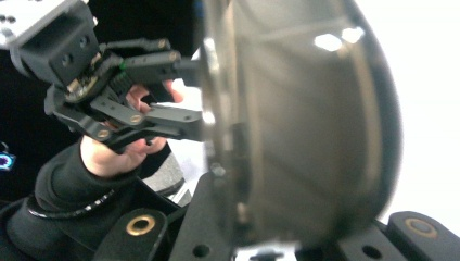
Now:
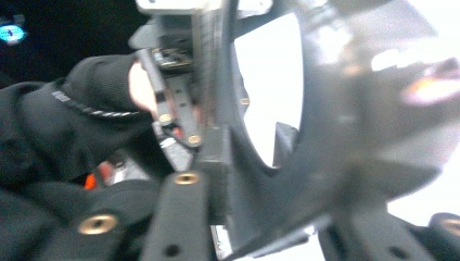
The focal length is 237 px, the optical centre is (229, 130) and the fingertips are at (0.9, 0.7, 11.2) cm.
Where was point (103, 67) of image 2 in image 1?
[63, 171]
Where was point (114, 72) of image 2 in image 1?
[73, 171]
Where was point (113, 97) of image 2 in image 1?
[84, 192]
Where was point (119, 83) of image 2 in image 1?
[83, 177]
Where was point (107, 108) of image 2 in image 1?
[85, 203]
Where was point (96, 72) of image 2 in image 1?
[57, 180]
